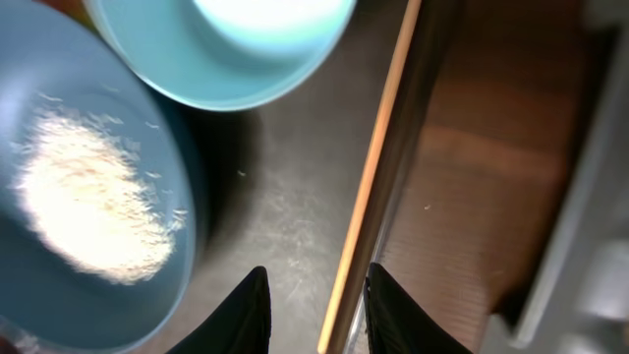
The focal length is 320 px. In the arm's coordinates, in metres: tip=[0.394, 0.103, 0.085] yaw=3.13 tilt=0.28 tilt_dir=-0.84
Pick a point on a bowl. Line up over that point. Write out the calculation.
Bowl: at (221, 60)
Going straight down, the gripper lands at: (344, 201)
Gap right in the image ≈ -0.065 m
Gap up in the image ≈ 0.077 m
Image right, in the arm's axes = (cos(yaw), sin(yaw)) = (cos(3.13), sin(3.13)) = (-1.000, 0.012)
Image up, in the arm's axes = (-sin(yaw), cos(yaw)) = (-0.012, -1.000)
Move = gap right × image right + gap up × image up = -0.065 × (-1.000, 0.012) + 0.077 × (-0.012, -1.000) = (0.064, -0.078) m
Target = tip + move = (0.394, 0.103) + (0.064, -0.078) = (0.458, 0.025) m
Length of the move = √(0.064² + (-0.078)²) = 0.101 m
Lined up already (within 0.02 m)? 0.101 ≥ 0.02, so no
